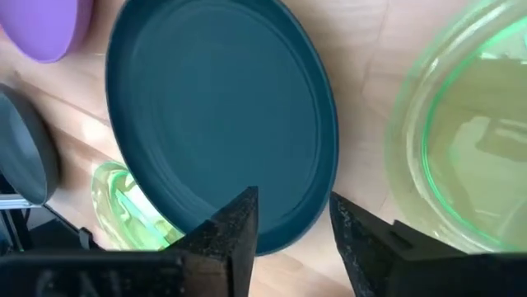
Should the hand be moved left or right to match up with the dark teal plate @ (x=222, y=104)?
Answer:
Left.
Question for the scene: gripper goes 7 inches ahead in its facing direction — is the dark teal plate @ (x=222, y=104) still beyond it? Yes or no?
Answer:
No.
